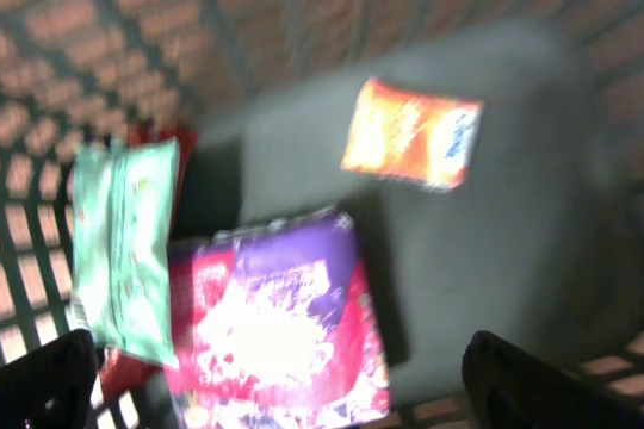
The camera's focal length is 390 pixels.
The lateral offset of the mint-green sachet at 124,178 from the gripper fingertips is 93 mm left.
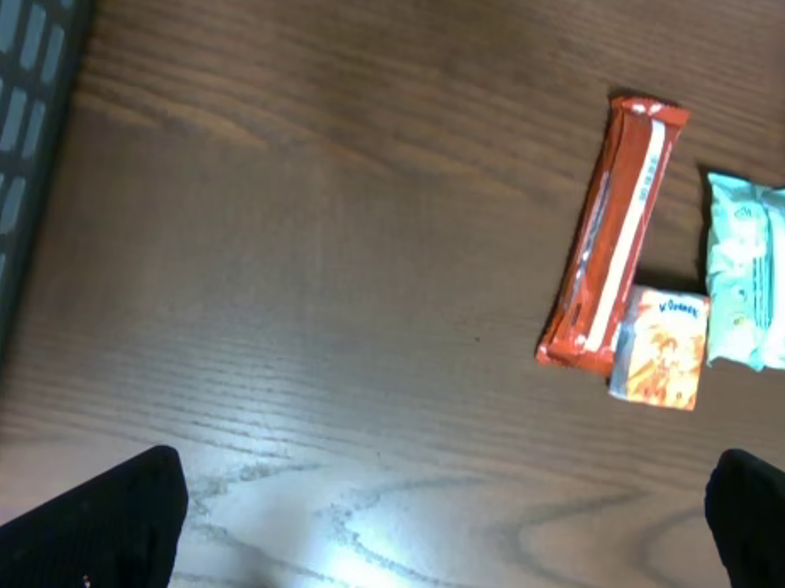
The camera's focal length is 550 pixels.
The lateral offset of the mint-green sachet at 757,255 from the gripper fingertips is 197 mm right.
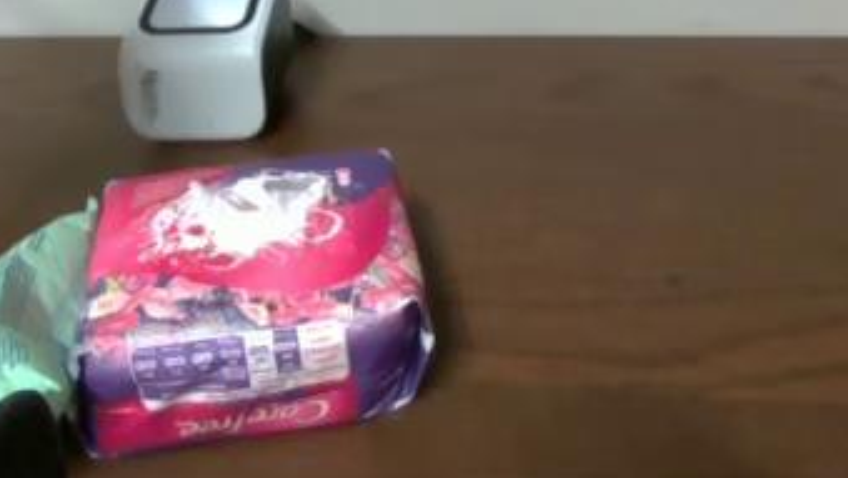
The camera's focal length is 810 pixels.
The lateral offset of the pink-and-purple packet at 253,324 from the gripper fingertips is 69 mm left.
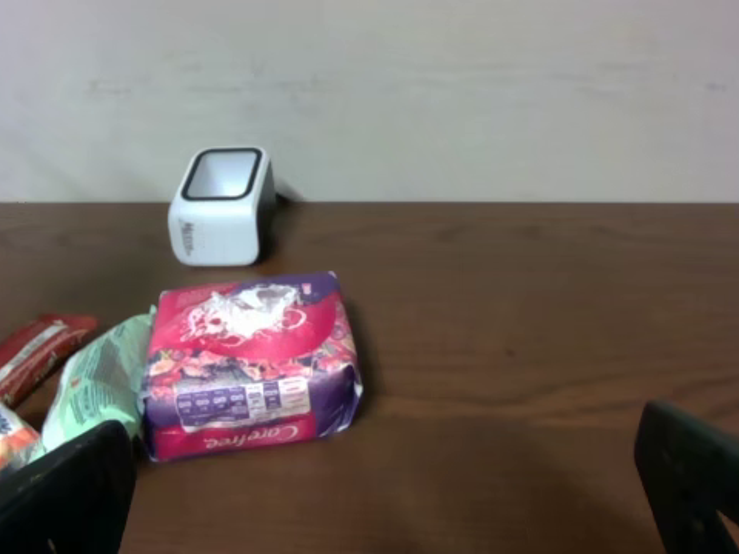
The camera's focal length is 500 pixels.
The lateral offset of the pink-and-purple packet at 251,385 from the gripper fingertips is 69 mm left.
